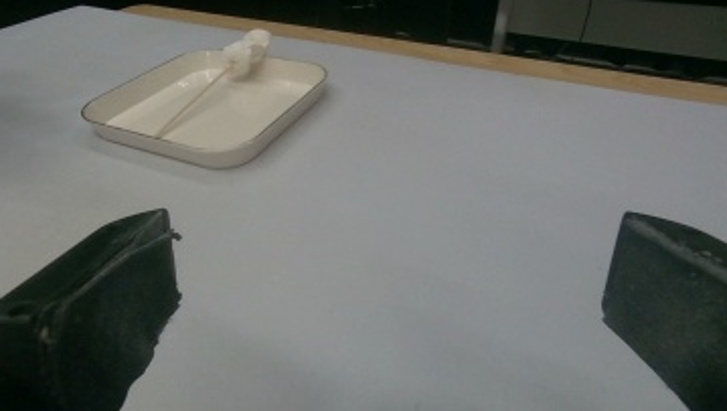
- depth at pixel [322, 300]: 20.2 centimetres
- pixel [618, 144] range from camera: 30.5 centimetres
- pixel [379, 331] vs pixel [559, 43] nearer camera: Pixel [379, 331]
- measured depth of pixel [385, 381]: 17.1 centimetres
- distance from camera to pixel [207, 351]: 18.0 centimetres
